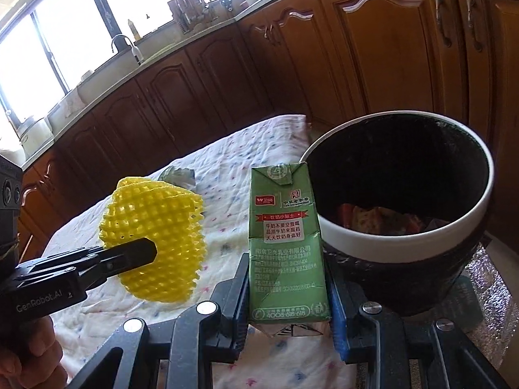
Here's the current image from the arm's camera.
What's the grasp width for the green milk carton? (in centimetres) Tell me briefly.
Around 3.0 centimeters across.
